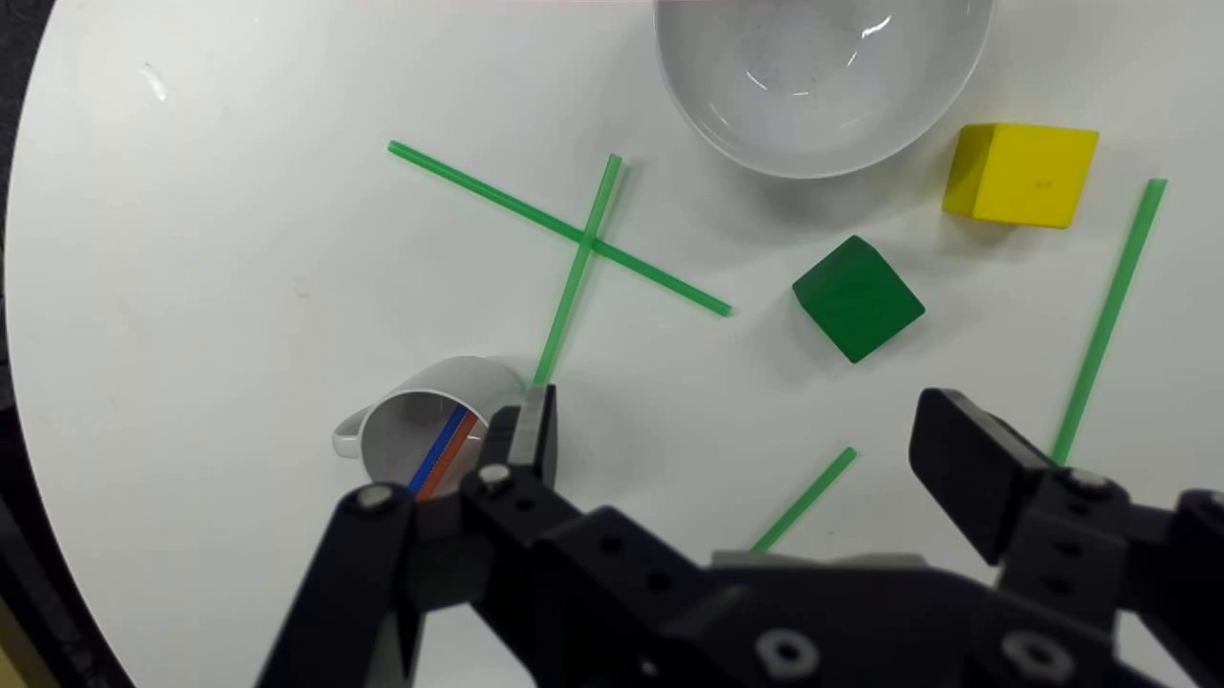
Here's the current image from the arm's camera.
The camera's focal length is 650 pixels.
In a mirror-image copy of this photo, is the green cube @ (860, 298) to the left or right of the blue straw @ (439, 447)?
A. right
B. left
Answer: B
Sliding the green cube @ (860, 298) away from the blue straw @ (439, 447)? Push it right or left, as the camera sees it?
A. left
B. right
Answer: B
